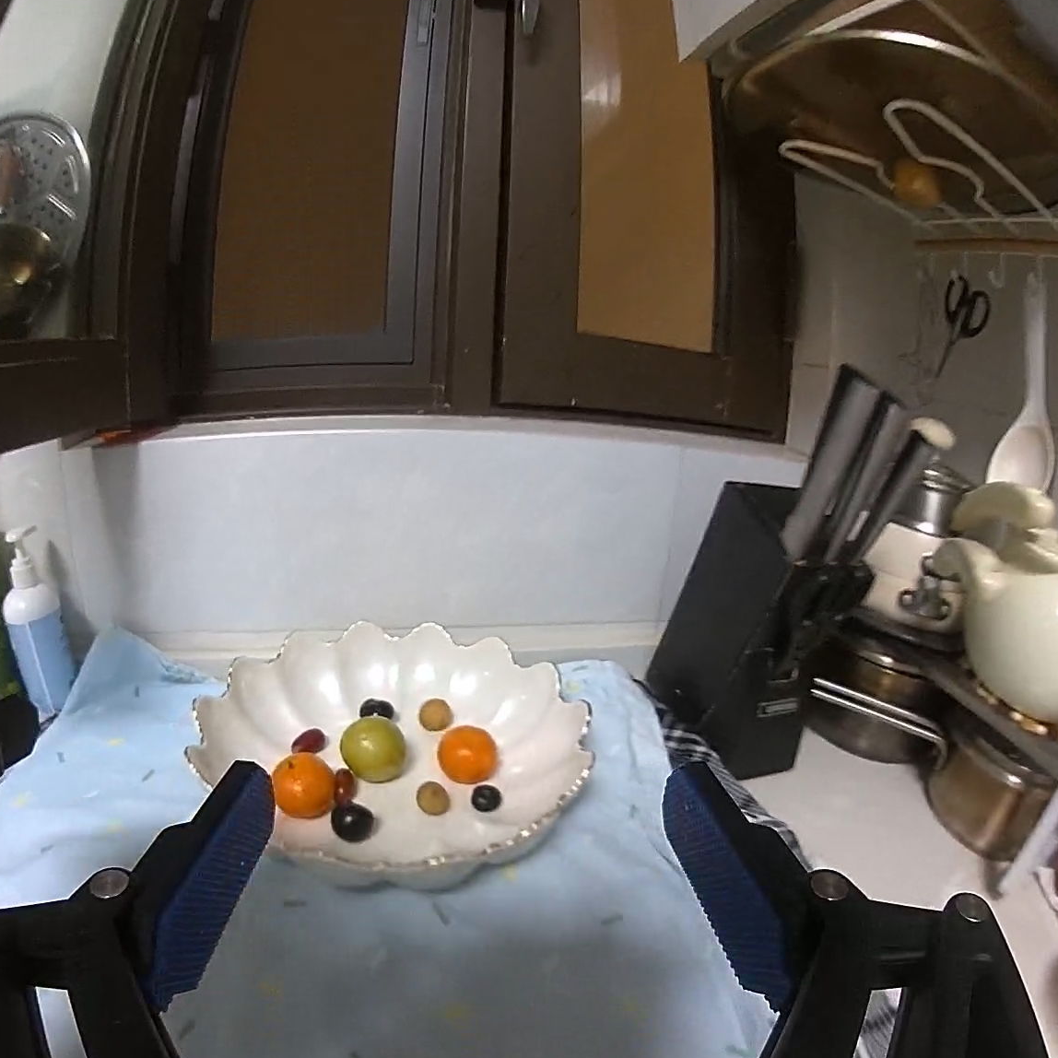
1. If this image were split down the middle into two tiles, which tile would lack the brownish-green round fruit near (370, 746), right or left?
(a) right
(b) left
(a) right
2. The brownish-green round fruit near (370, 746) gets reached by a sideways scan starting at the image centre if the scan goes which way, right or left?
(a) left
(b) right
(a) left
